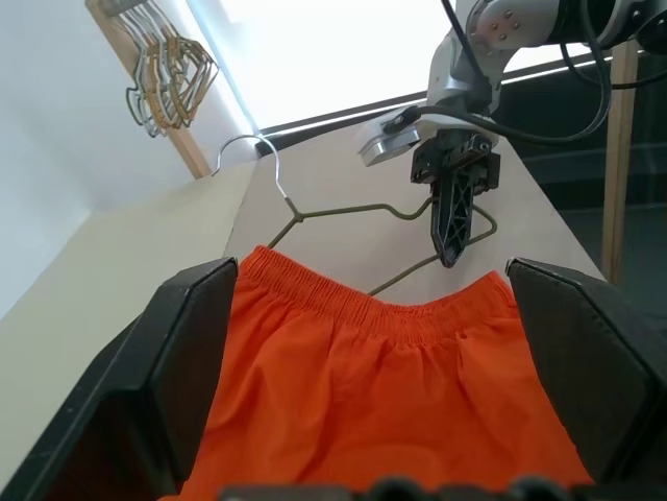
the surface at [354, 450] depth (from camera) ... 285 millimetres.
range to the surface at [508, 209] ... 438 millimetres.
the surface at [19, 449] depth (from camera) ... 439 millimetres.
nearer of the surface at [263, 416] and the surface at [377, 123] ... The surface at [263, 416].
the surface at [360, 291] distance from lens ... 386 millimetres.
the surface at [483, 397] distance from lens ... 273 millimetres.
